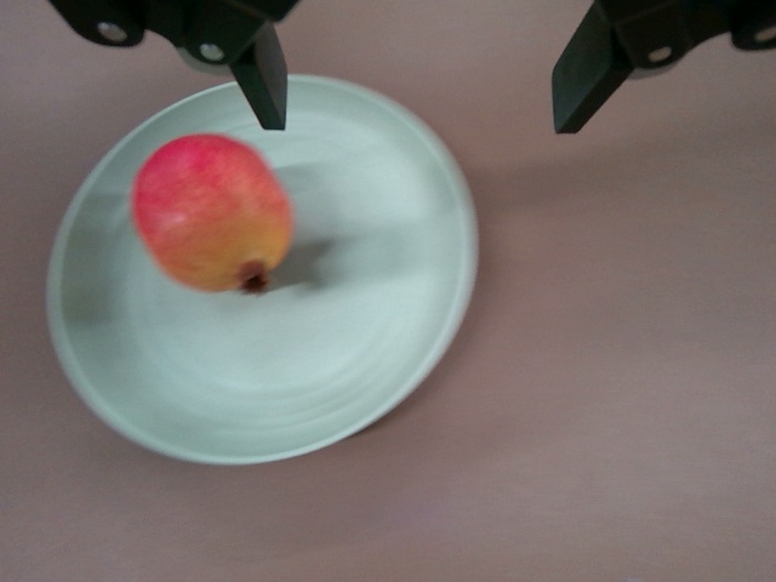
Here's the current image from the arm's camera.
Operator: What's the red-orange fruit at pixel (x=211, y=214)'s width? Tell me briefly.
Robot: 2.9 in wide.
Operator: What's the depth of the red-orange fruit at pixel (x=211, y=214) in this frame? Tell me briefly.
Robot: I'd say 8.3 in.
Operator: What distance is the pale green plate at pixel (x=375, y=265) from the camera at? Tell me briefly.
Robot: About 10.3 in from the camera.
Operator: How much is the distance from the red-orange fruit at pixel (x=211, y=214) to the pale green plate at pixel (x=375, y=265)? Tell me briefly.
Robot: Roughly 3.6 in in a straight line.
